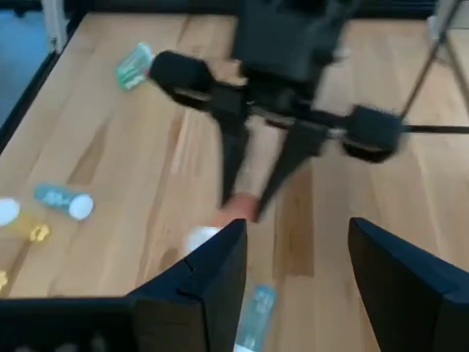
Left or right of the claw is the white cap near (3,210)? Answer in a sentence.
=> To line up with the white cap near (3,210), the gripper must shift left.
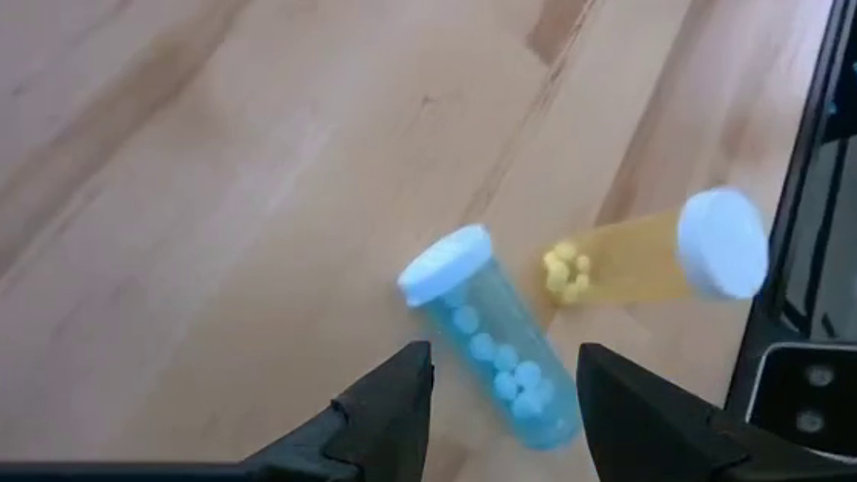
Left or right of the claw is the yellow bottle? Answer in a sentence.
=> To line up with the yellow bottle, the gripper must shift right.
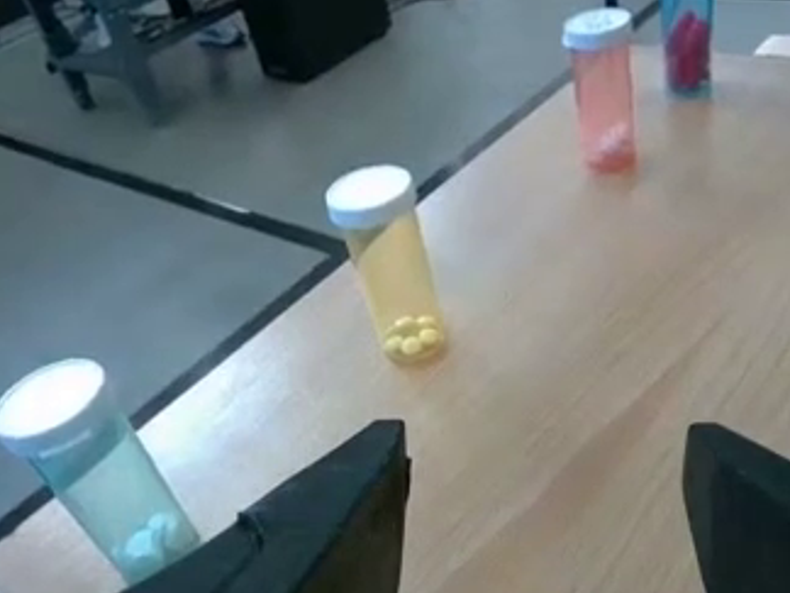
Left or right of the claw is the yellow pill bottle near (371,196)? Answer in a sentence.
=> To line up with the yellow pill bottle near (371,196), the gripper must shift left.
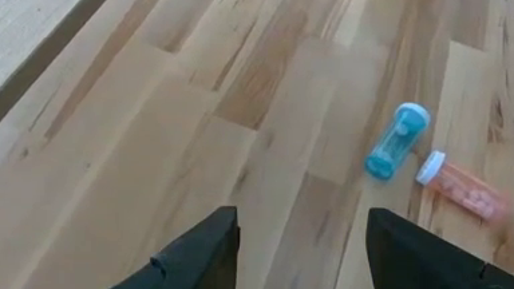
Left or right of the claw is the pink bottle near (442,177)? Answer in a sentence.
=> To line up with the pink bottle near (442,177), the gripper must shift right.
